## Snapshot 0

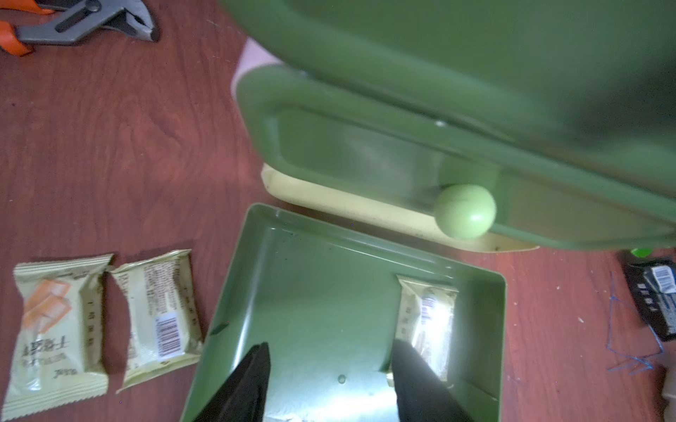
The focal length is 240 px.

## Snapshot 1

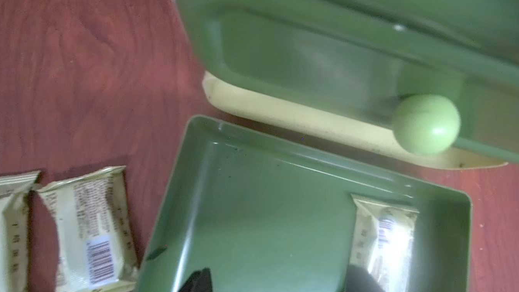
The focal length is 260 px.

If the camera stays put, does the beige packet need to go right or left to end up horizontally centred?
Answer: right
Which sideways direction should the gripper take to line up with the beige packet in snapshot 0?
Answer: left
